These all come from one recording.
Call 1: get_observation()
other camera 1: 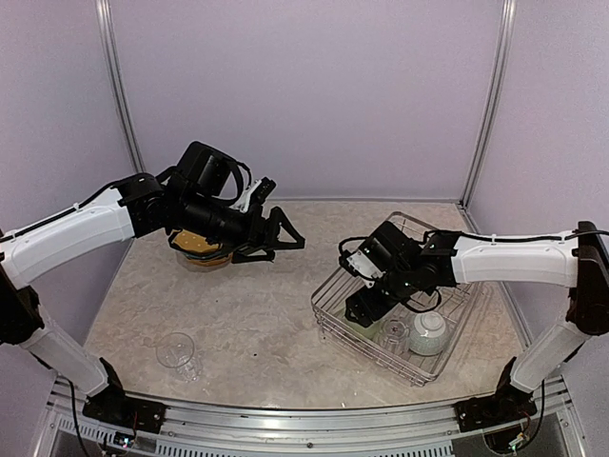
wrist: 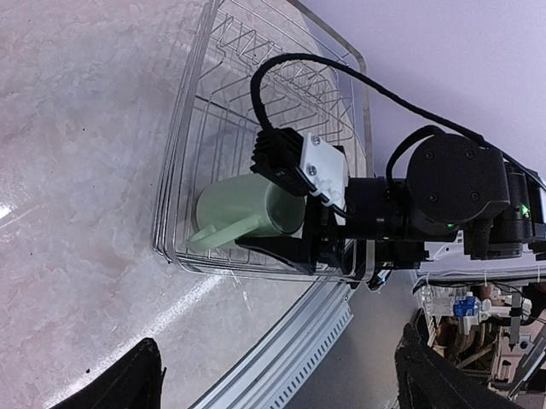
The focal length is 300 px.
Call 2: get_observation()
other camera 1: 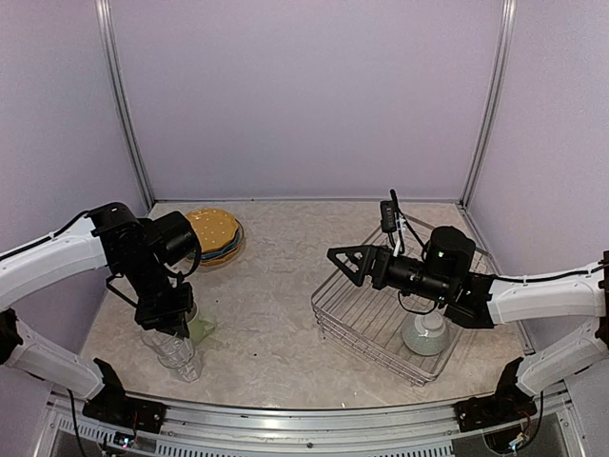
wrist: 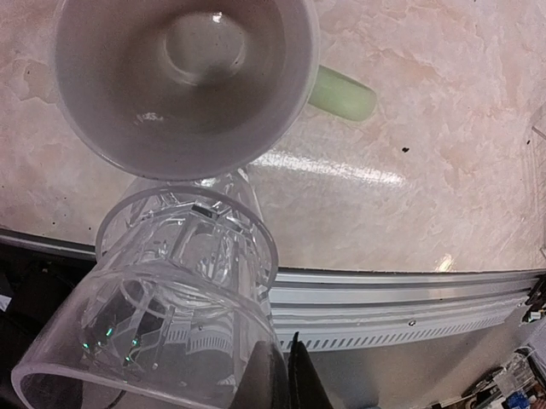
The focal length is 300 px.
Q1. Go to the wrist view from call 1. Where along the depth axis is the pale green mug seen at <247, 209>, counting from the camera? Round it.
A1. Roughly 28 cm.

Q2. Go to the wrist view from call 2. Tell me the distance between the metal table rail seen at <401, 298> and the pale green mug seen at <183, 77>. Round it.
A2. Roughly 30 cm.

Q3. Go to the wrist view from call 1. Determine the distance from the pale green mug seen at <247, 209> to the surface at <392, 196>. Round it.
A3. Roughly 13 cm.

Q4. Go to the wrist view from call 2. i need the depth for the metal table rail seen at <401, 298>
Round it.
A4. Roughly 31 cm.

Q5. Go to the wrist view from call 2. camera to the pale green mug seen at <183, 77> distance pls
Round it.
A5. Roughly 17 cm.

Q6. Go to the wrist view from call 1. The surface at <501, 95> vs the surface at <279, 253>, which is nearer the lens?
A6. The surface at <279, 253>.

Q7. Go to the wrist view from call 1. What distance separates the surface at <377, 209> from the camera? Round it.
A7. Roughly 24 cm.

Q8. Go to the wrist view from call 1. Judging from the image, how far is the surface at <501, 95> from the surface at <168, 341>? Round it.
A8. Roughly 71 cm.

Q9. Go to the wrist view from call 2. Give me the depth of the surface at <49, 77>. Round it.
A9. Roughly 15 cm.

